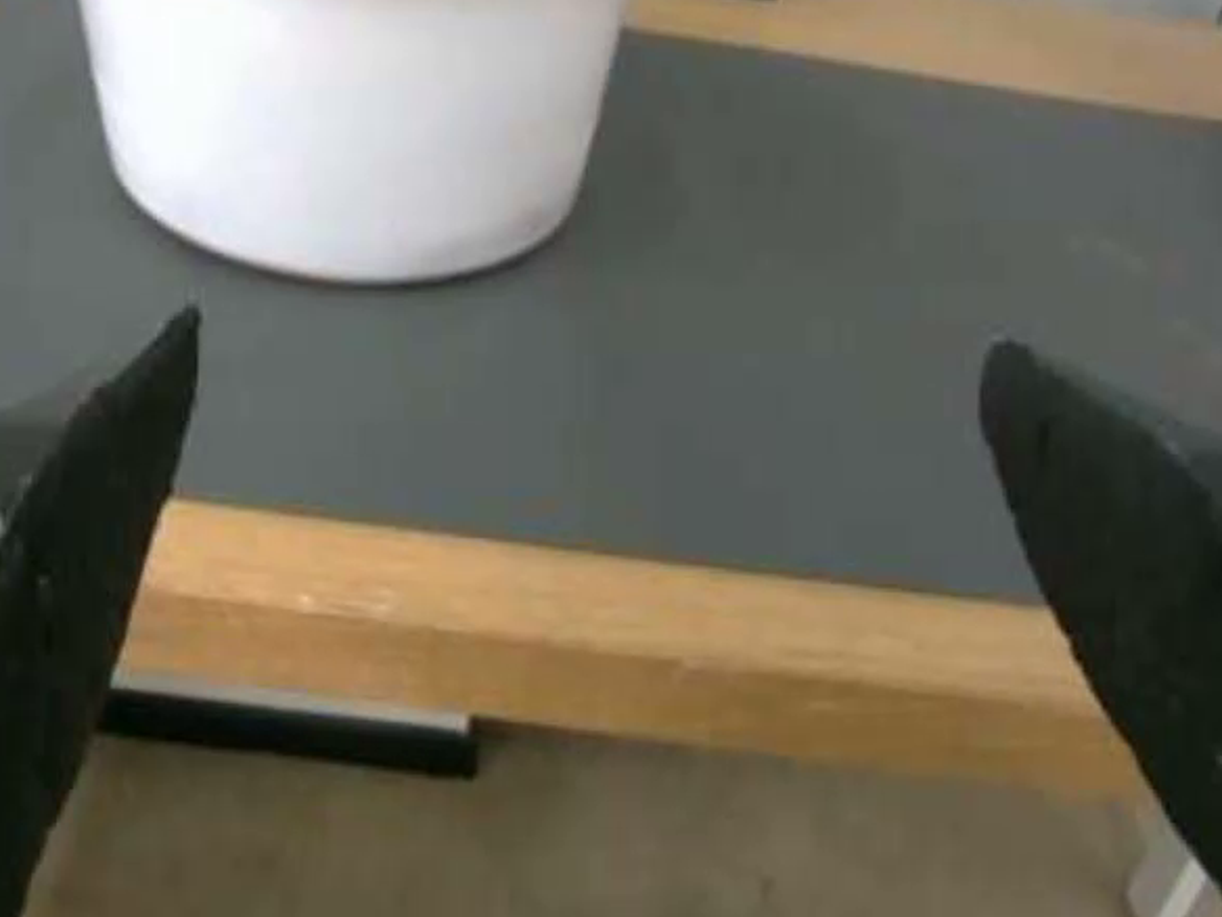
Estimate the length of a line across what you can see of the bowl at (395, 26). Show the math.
Actual size ≈ 19.0 cm
Edges: (83, 36), (625, 20)
Apparent size = √((625 - 83)² + (36 - 20)²) = 542 px
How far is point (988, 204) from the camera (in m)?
0.49
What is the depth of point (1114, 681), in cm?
10.1
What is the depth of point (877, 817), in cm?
127.5
